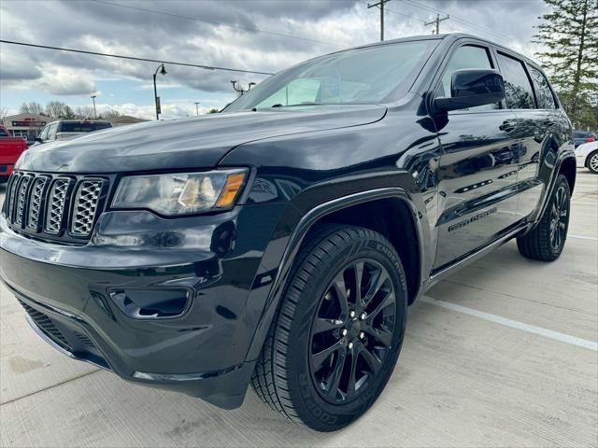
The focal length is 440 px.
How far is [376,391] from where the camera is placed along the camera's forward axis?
6.24 ft

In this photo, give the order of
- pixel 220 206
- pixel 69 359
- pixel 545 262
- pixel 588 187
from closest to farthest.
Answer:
1. pixel 220 206
2. pixel 69 359
3. pixel 545 262
4. pixel 588 187

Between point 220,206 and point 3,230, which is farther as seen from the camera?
point 3,230

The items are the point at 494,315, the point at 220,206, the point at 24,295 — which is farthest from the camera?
the point at 494,315

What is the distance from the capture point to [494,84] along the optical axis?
84.6 inches

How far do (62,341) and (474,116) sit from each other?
7.62 ft

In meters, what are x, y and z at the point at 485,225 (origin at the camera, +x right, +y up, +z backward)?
(1.13, -0.01, -2.66)

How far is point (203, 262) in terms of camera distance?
1260mm

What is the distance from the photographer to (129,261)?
4.21 feet

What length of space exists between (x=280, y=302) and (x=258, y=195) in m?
0.38

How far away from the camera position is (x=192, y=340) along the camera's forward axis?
1300mm

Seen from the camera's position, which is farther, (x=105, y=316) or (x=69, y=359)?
(x=69, y=359)

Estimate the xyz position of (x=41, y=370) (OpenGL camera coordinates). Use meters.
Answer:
(-1.37, -0.78, -2.34)

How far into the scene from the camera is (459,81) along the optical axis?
207 cm

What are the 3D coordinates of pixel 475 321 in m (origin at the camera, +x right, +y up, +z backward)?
(1.13, -0.63, -2.81)

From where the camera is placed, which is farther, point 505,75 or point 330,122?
point 505,75

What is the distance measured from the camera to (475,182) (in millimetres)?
2410

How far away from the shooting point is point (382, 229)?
6.62 ft

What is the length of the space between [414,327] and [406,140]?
4.41ft

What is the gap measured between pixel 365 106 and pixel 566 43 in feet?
112

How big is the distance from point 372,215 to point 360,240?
0.32 metres

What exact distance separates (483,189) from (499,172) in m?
0.24

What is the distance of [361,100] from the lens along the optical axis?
7.31ft
